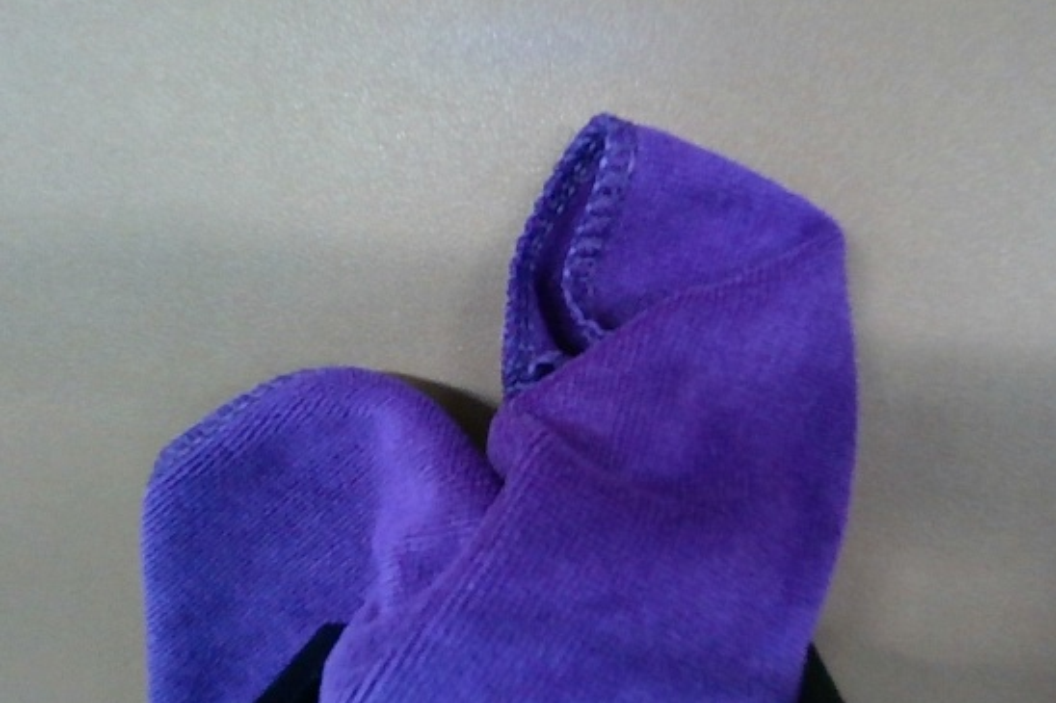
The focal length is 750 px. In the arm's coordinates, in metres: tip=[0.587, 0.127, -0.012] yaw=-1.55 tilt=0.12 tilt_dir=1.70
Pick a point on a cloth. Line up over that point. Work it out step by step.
Cloth: pixel (580, 609)
Going straight down, the gripper lands at: (572, 647)
Error right in the picture ≈ 0.012 m
Error up in the picture ≈ 0.034 m
Picture right, in the arm's axes = (cos(yaw), sin(yaw)) = (cos(-1.55), sin(-1.55)) = (0.021, -1.000)
Picture up, in the arm's axes = (-sin(yaw), cos(yaw)) = (1.000, 0.021)
Move = error right × picture right + error up × picture up = 0.012 × (0.021, -1.000) + 0.034 × (1.000, 0.021) = (0.034, -0.011) m
Target = tip + move = (0.587, 0.127) + (0.034, -0.011) = (0.621, 0.116) m
Length of the move = √(0.034² + (-0.011)²) = 0.036 m
Lined up before moving (within 0.02 m)? 0.036 ≥ 0.02, so no
